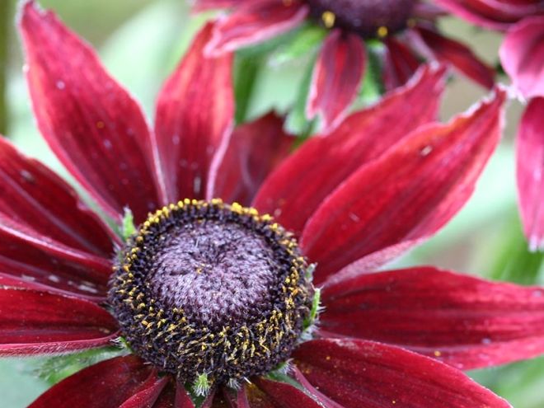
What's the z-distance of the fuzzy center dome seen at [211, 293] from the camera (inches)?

6.6

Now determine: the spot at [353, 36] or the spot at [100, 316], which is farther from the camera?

spot at [353, 36]

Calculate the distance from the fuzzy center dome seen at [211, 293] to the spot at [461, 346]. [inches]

1.1

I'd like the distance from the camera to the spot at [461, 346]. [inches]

6.8

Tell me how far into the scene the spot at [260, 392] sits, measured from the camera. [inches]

6.7

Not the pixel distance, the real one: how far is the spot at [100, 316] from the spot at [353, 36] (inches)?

2.1

